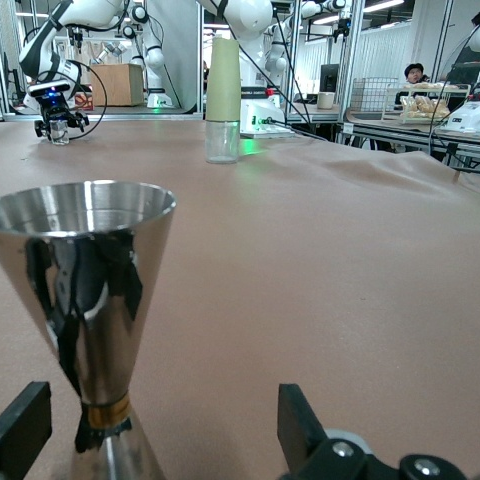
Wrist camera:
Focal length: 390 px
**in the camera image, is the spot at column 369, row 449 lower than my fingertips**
Yes.

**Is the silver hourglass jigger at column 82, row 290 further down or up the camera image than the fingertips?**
In the camera image, the silver hourglass jigger at column 82, row 290 appears further up.

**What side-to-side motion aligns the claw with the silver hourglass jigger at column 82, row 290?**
0.6 in left, roughly.

